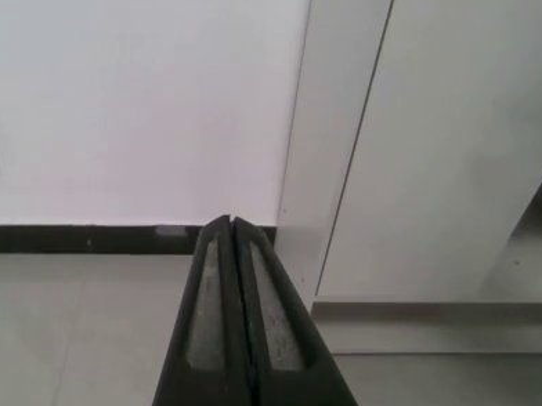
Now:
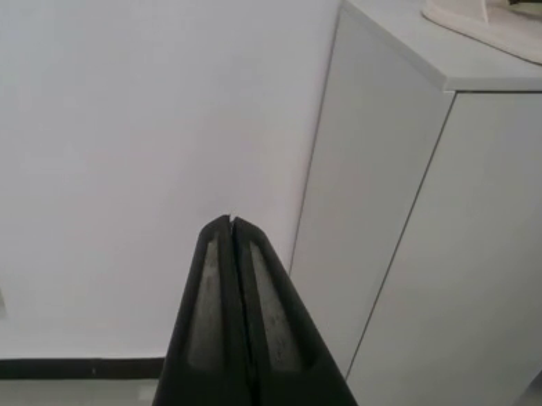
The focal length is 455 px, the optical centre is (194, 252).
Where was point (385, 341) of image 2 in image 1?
[395, 68]
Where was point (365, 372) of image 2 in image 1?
[374, 121]
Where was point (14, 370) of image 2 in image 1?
[6, 241]
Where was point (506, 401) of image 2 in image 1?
[525, 188]
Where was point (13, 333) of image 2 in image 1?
[5, 193]
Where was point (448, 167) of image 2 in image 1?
out of view
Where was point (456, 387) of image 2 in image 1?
[472, 158]
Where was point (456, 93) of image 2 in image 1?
out of view
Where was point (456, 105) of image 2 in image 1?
out of view
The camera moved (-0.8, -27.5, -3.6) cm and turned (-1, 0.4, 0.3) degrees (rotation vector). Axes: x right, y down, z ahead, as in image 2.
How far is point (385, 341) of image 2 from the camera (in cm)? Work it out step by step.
Match in image 1: (395, 68)
Lens distortion: small
Without the rotation = (395, 68) rotated by (1, -0.4, -0.3) degrees = (392, 58)
Parallax in y = 58 - 341 = -283 px
Pixels from centre = 58 - 252 = -194 px
Depth = (focal length * move down - pixels from centre * move ahead) / parallax = (455 * (-27.5) - (-194) * (-3.6)) / (-283) = (-12512.5 - 698.4) / (-283) = -13210.9 / (-283) = 46.7 cm
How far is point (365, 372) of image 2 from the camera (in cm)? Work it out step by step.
Match in image 1: (374, 121)
Lens distortion: small
Without the rotation = (374, 121) rotated by (1, -0.4, -0.3) degrees = (371, 112)
Parallax in y = 112 - 372 = -260 px
Pixels from centre = 112 - 252 = -140 px
Depth = (focal length * move down - pixels from centre * move ahead) / parallax = (455 * (-27.5) - (-140) * (-3.6)) / (-260) = (-12512.5 - 504) / (-260) = -13016.5 / (-260) = 50.1 cm
